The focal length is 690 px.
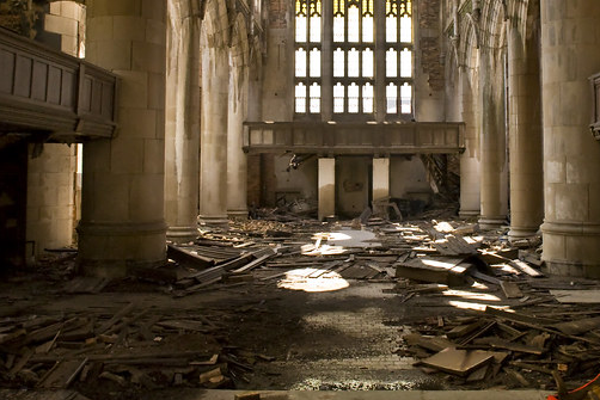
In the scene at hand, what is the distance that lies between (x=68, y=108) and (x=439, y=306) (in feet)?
20.8

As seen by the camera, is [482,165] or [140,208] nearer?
[140,208]

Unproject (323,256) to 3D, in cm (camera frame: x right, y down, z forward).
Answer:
(56, 124, 1576)

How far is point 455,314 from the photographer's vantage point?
9.31m

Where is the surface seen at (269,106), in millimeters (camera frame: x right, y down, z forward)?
(-1325, -4186, 30525)

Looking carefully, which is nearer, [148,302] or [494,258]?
[148,302]

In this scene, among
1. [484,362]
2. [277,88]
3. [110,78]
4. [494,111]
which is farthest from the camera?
[277,88]

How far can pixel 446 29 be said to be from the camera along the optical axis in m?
28.7

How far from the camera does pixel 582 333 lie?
7.77 meters

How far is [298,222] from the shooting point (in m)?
24.9

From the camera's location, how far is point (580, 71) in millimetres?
11877

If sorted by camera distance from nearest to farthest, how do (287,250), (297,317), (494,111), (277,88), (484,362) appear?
(484,362) < (297,317) < (287,250) < (494,111) < (277,88)

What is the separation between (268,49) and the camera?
30.5m

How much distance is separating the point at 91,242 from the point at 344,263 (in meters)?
5.14

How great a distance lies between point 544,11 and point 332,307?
22.6ft

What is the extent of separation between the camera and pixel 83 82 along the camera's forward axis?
36.4ft

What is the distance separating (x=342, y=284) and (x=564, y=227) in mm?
4066

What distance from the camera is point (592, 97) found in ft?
38.6

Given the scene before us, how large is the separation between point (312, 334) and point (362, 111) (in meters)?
23.1

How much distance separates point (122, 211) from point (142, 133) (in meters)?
1.46

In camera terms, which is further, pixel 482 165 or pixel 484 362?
pixel 482 165

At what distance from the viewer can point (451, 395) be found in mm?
6116

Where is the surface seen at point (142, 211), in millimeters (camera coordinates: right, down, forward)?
(-2793, 181, 12681)
